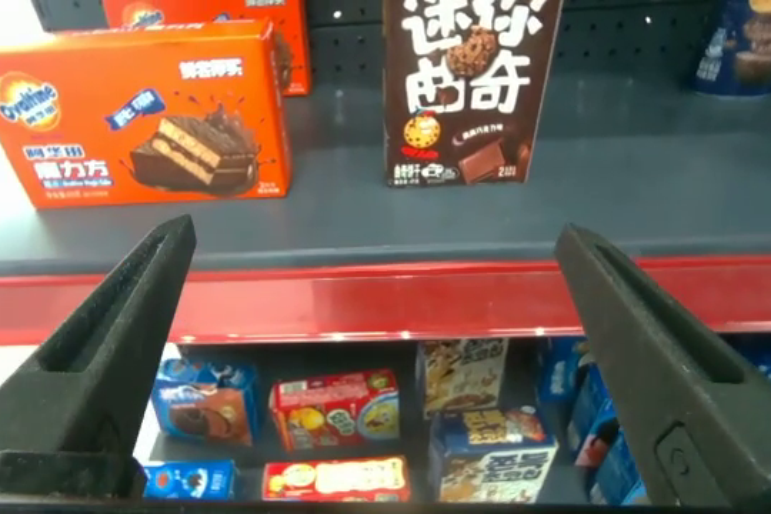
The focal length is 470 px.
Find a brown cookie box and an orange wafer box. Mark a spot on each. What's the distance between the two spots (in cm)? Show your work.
Brown cookie box: pixel (470, 87), depth ≈ 26.1 cm
Orange wafer box: pixel (126, 116), depth ≈ 26.8 cm
Gap in the image plane ≈ 19.6 cm
Depth gap = 26.8 - 26.1 = 0.7 cm
Straight-line distance = √(gap in the image plane² + depth gap²) = √(19.6² + 0.7²) = 19.6 cm
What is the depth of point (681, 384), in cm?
7.8
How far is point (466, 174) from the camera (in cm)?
29.6
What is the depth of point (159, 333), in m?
0.10
